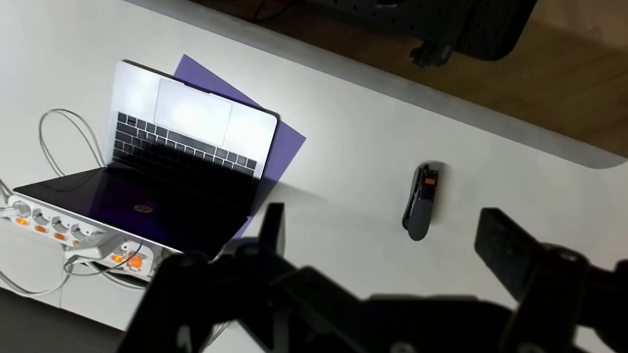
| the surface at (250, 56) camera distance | 24.2 in |
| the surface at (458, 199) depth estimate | 25.9 in |
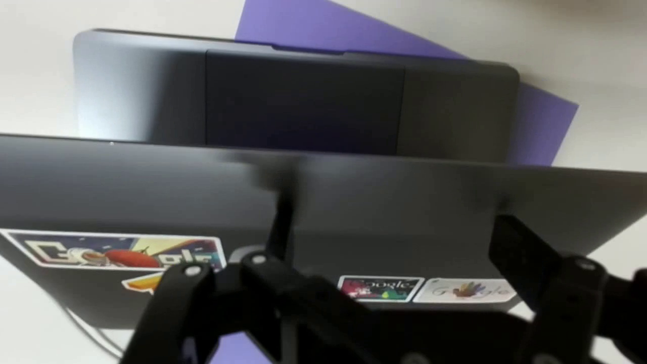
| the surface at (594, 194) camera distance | 5.9 in |
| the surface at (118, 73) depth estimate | 9.8 in |
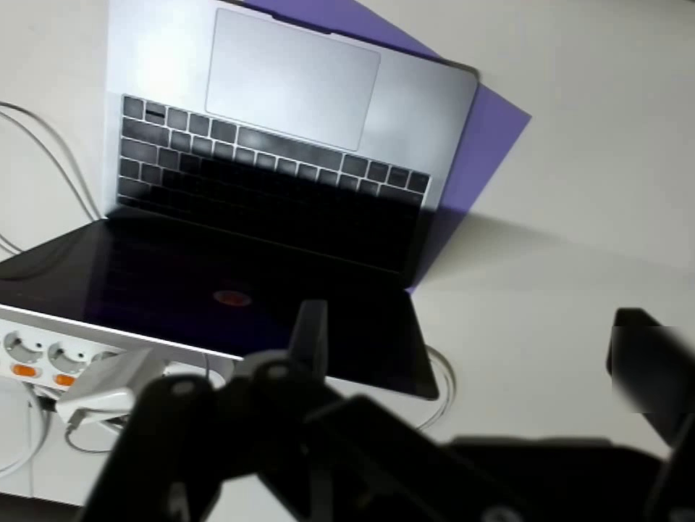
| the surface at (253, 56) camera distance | 17.6 in |
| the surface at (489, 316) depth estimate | 21.7 in |
